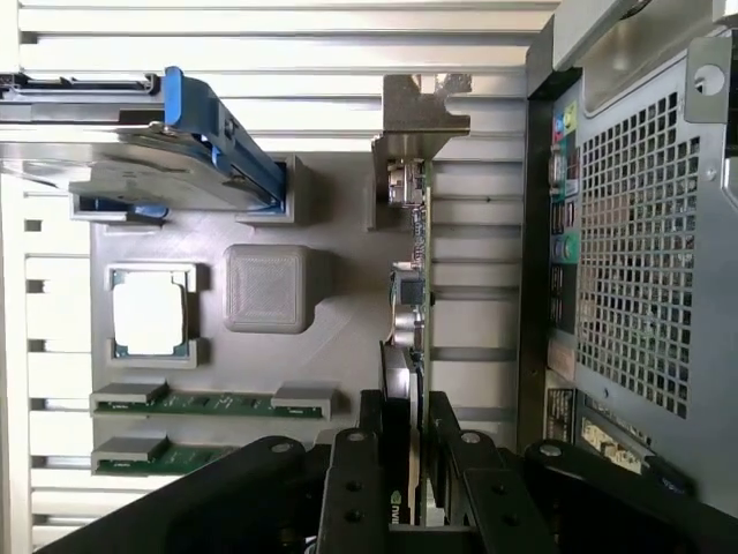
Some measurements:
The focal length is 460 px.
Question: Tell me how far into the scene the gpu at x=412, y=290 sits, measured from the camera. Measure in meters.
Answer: 0.155 meters

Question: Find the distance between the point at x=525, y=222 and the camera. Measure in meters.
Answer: 0.271 meters

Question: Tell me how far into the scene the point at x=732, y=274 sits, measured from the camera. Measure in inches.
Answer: 5.0 inches

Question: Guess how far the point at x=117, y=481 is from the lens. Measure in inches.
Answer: 11.9 inches

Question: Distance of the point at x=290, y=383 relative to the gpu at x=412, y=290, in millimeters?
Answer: 162 millimeters

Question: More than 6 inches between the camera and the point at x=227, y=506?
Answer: no

